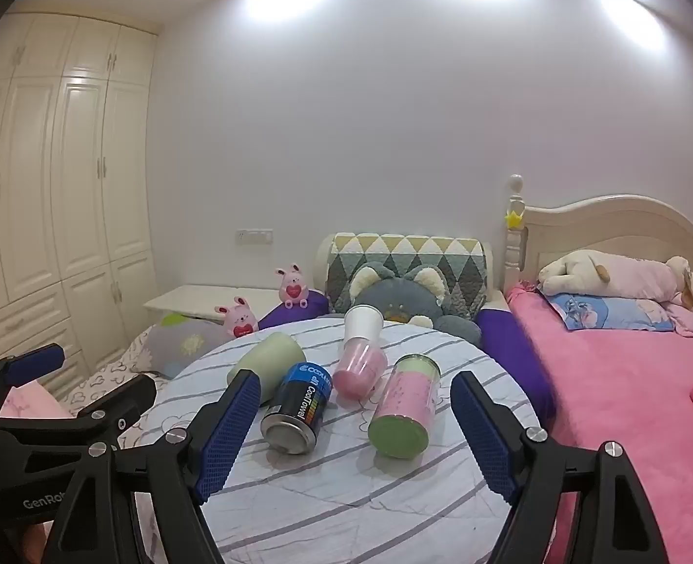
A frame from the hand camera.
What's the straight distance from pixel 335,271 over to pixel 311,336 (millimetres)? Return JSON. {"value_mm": 707}
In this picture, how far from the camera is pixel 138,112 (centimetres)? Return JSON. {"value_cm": 148}
